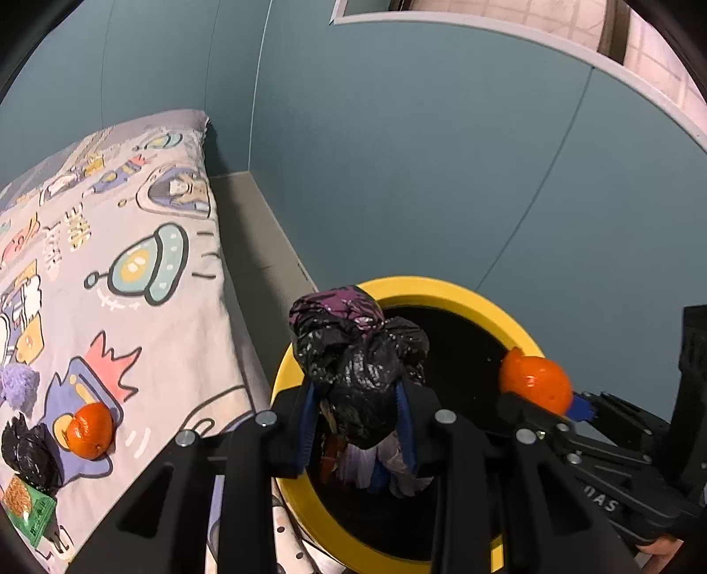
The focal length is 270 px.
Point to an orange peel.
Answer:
[88, 431]

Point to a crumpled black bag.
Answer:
(29,451)

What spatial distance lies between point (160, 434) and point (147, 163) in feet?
2.058

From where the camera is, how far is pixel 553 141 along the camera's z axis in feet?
0.713

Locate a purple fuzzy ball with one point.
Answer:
(17,383)

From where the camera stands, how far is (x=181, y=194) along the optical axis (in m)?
0.404

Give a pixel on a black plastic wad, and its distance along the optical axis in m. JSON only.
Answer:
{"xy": [358, 362], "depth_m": 0.094}

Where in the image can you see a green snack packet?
[29, 508]

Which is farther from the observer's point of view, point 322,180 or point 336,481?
point 322,180

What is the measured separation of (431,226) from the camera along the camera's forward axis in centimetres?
44.3

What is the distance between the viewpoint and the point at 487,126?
0.942 feet

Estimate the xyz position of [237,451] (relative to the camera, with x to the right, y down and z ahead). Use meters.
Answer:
(-0.031, 0.041, 0.060)

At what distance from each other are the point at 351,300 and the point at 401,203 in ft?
1.396

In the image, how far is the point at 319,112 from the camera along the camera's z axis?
24.89 inches

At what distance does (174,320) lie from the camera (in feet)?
0.805

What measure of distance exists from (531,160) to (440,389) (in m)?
0.316

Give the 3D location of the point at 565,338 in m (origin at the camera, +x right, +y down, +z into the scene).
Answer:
(0.281, 0.051, 0.277)

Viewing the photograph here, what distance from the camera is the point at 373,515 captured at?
0.260m

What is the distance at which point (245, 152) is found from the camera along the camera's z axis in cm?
134.2

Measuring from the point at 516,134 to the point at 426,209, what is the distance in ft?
0.691

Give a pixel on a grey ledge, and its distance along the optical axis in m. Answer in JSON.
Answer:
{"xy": [252, 247], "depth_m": 1.041}

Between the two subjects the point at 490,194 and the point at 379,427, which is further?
the point at 490,194

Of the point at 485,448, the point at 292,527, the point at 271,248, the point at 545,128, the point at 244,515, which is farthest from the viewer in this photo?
the point at 271,248
